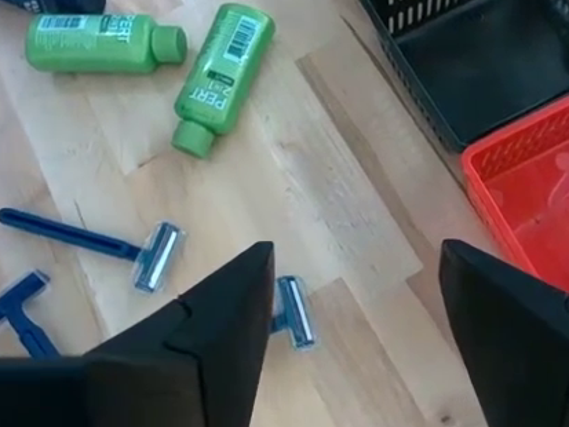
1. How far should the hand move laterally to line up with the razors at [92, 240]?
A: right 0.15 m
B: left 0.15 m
B
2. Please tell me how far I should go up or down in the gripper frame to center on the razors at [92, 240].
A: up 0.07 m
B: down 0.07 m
B
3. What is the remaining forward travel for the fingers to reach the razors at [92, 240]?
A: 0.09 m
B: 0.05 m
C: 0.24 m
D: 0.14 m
D
